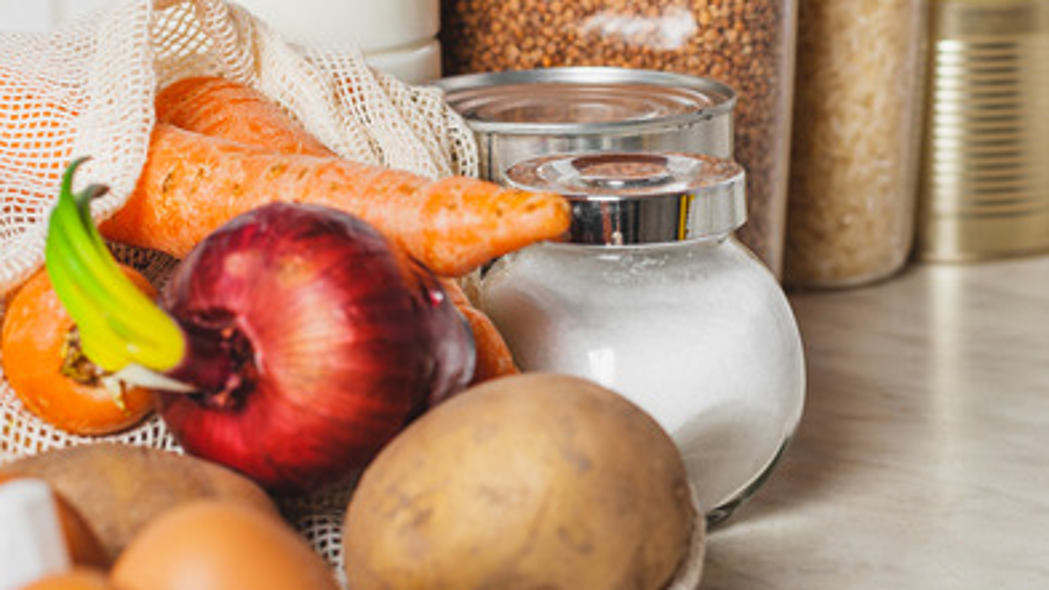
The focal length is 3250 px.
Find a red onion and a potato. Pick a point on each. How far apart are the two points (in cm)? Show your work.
Red onion: pixel (308, 345), depth ≈ 73.5 cm
Potato: pixel (519, 511), depth ≈ 70.9 cm
Difference across the image ≈ 6.1 cm
Depth difference = 73.5 - 70.9 = 2.6 cm
Straight-line distance = √(difference across the image² + depth difference²) = √(6.1² + 2.6²) = 6.6 cm
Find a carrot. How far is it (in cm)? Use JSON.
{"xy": [177, 164], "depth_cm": 81.6}
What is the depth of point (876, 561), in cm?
82.5
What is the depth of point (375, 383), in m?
0.739
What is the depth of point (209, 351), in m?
0.736
